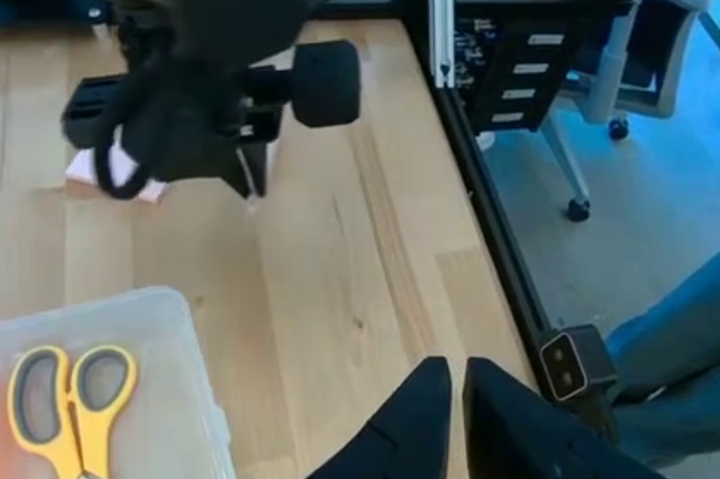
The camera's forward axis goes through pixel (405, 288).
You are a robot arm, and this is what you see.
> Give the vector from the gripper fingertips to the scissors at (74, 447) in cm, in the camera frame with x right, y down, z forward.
-21.5, 7.9, 23.2
